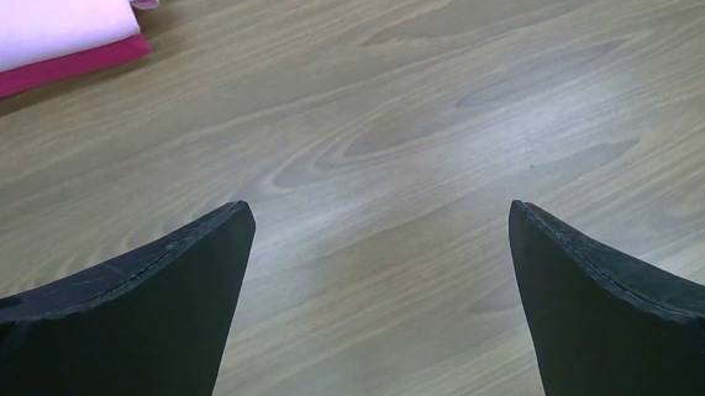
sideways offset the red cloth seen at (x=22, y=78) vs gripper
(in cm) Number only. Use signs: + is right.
-24.4
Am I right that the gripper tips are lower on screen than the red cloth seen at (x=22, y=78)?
yes
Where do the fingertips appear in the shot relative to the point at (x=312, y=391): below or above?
above
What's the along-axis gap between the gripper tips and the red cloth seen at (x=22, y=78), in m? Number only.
0.161
